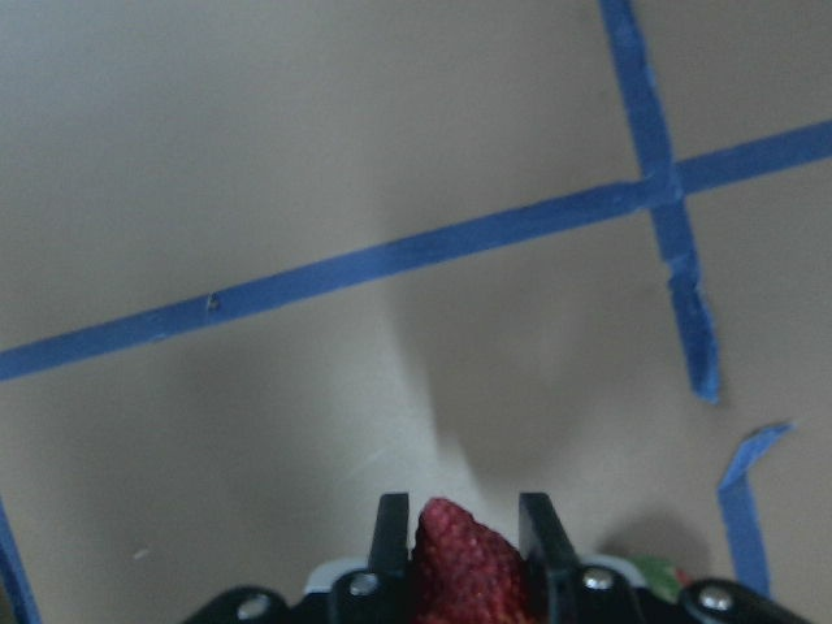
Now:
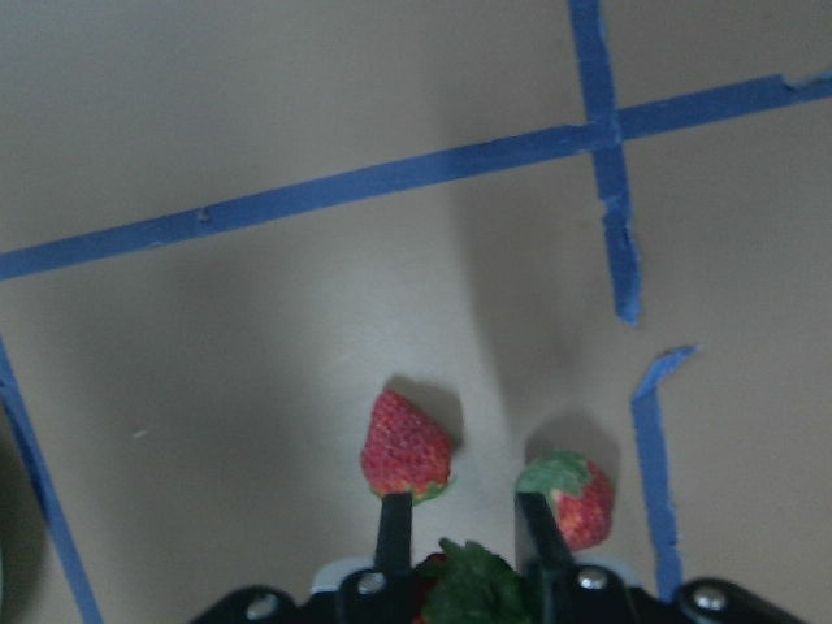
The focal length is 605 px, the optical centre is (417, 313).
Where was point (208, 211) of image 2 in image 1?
[218, 296]
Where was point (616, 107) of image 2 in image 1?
[674, 159]
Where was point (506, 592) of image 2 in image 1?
moved
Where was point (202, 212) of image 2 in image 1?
[211, 299]
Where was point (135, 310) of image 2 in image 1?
[137, 412]
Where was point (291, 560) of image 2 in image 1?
out of view
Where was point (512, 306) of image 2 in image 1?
[570, 387]
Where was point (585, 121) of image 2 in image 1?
[640, 177]
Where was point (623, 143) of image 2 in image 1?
[685, 198]
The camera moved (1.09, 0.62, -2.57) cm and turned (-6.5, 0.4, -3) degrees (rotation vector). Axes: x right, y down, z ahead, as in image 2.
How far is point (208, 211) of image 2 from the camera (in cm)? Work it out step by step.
Match in image 1: (218, 296)
Lens distortion: small
Without the rotation = (218, 296) rotated by (6.5, -0.4, 3) degrees = (214, 216)
Shift in x = 214 - 208 = 6 px, too small to triangulate
Depth by eye ≈ 21.0 cm
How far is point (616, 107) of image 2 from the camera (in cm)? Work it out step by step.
Match in image 1: (674, 159)
Lens distortion: small
Without the rotation = (674, 159) rotated by (6.5, -0.4, 3) degrees = (688, 98)
Shift in x = 688 - 616 = 72 px
Pixels from centre = 688 - 417 = 271 px
Depth = (focal length · move right - pixels from centre · move ahead) / shift = (605 · 1.09 - 271 · (-2.57)) / 72 = (659.45 - (-696.47)) / 72 = 1355.92 / 72 = 18.8 cm
